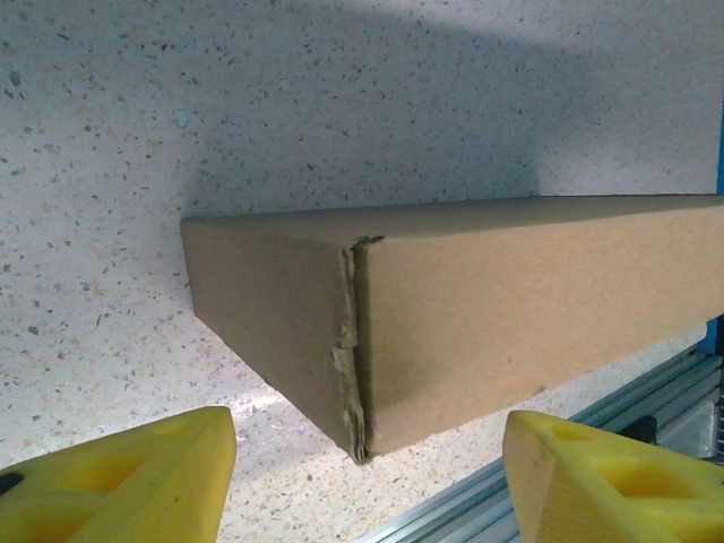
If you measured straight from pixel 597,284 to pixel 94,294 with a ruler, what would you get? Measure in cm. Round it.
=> 21 centimetres
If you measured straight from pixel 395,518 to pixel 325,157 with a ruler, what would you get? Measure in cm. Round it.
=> 26 centimetres
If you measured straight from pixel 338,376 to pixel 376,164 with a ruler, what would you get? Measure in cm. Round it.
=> 20 centimetres
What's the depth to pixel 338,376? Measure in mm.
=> 100 millimetres
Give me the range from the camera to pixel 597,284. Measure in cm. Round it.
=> 14 centimetres
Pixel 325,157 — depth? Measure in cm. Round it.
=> 26 centimetres
